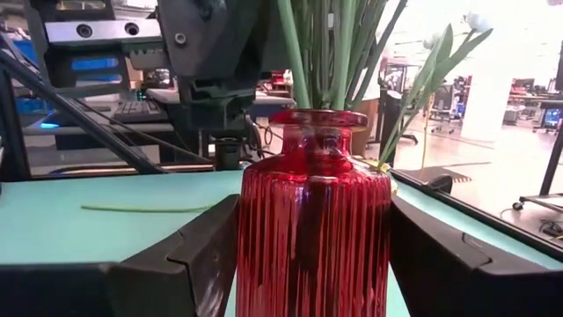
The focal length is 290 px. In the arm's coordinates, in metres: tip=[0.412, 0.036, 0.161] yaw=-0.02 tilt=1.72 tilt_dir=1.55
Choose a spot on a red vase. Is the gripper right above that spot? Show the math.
Red vase: pixel (314, 229)
Going straight down, the gripper lands at: (312, 208)
Offset right in the picture ≈ -0.002 m
Offset up in the picture ≈ -0.026 m
Picture right, in the arm's axes = (cos(yaw), sin(yaw)) = (cos(-0.02), sin(-0.02)) = (1.000, -0.020)
Picture up, in the arm's axes = (-sin(yaw), cos(yaw)) = (0.020, 1.000)
Move = offset right · picture right + offset up · picture up = -0.002 · (1.000, -0.020) + (-0.026) · (0.020, 1.000) = (-0.003, -0.026) m
Target = tip + move = (0.412, 0.036) + (-0.003, -0.026) = (0.409, 0.010) m
Distance to move = √((-0.003)² + (-0.026)²) = 0.026 m
Lined up (within 0.02 m)? 0.026 ≥ 0.02, so no
